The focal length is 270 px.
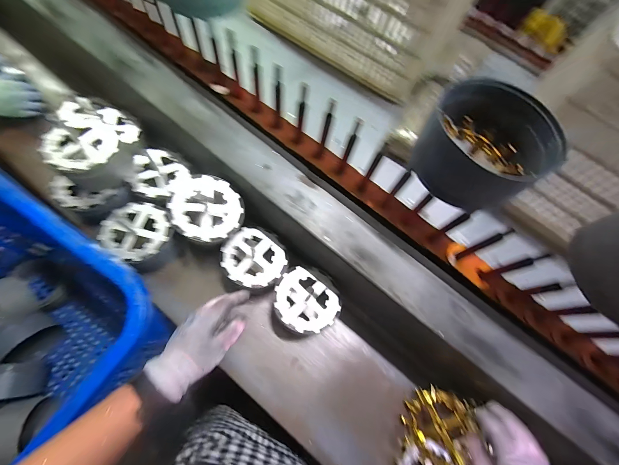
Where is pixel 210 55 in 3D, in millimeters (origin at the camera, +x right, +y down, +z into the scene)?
(-191, -341, 526)

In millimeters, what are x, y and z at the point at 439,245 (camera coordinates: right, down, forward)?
(226, 23, 474)

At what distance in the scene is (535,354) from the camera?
0.464m

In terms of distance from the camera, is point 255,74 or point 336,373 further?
point 336,373

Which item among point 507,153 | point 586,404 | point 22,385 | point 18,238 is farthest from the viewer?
point 18,238

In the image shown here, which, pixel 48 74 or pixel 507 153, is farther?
pixel 48 74

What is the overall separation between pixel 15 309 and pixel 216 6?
2.940 ft

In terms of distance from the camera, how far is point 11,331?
70.7cm

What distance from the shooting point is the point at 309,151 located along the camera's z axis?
20.26 inches

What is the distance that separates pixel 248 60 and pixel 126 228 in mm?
402

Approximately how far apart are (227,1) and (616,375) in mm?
826

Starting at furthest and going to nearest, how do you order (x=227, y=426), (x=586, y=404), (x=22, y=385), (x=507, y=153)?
(x=22, y=385)
(x=227, y=426)
(x=586, y=404)
(x=507, y=153)

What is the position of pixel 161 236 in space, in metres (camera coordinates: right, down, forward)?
(-0.303, 0.008, 0.556)

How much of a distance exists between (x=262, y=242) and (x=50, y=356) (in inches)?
27.69

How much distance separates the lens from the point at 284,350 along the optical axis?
0.588 meters

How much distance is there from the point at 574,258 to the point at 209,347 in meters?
0.442

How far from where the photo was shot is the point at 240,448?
45.1 cm

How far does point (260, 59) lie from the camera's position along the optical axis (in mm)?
445

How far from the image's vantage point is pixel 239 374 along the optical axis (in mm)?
546

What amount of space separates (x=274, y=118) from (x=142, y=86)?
29.8 centimetres

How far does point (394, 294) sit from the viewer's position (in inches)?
18.22

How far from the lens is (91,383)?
394 mm

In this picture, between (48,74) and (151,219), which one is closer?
(151,219)
